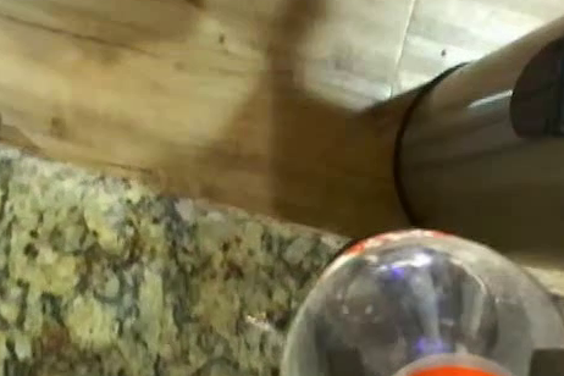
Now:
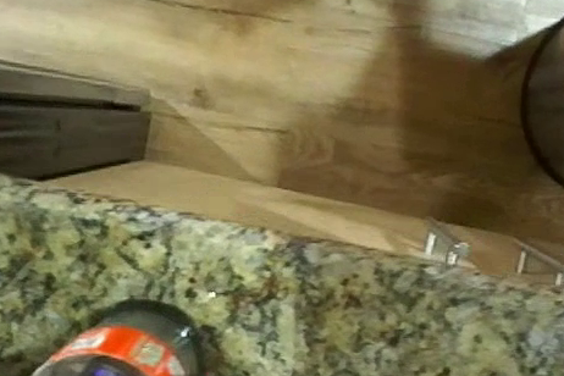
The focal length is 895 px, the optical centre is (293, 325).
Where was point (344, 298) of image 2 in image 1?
[224, 267]
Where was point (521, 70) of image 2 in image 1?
[395, 126]
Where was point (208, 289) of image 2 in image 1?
[53, 247]
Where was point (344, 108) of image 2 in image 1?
[213, 150]
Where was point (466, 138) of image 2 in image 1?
[338, 190]
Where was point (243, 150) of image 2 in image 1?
hidden
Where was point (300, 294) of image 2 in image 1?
[170, 259]
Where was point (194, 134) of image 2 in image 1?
hidden
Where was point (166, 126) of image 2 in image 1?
hidden
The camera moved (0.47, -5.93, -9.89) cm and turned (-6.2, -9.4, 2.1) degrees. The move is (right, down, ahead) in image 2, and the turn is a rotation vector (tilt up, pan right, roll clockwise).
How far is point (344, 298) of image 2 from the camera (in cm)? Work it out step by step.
Match in image 1: (224, 267)
Lens distortion: small
With the camera's turn undone = (224, 267) rotated by (6.2, 9.4, -2.1) degrees = (367, 168)
Parallax in y = 168 - 298 = -130 px
Pixels from centre = 168 - 325 = -157 px
Depth = (focal length * move down - pixels from centre * move ahead) / parallax = (895 * (-5.93) - (-157) * (-9.89)) / (-130) = (-5307.35 - 1552.73) / (-130) = -6860.08 / (-130) = 52.8 cm
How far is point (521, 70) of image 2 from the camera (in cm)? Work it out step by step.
Match in image 1: (395, 126)
Lens distortion: small
With the camera's turn undone = (395, 126) rotated by (6.2, 9.4, -2.1) degrees = (544, 6)
Parallax in y = 6 - 70 = -64 px
Pixels from centre = 6 - 325 = -319 px
Depth = (focal length * move down - pixels from centre * move ahead) / parallax = (895 * (-5.93) - (-319) * (-9.89)) / (-64) = (-5307.35 - 3154.91) / (-64) = -8462.26 / (-64) = 132.2 cm
